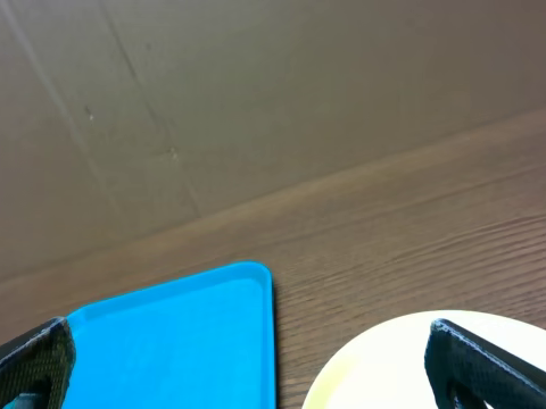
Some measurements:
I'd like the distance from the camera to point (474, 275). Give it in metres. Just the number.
0.334

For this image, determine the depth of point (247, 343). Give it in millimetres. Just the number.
345

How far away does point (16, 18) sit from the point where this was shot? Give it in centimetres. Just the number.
51.4

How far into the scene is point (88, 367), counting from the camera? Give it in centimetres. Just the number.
38.6

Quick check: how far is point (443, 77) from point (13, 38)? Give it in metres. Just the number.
0.647

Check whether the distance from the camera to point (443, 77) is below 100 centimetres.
yep

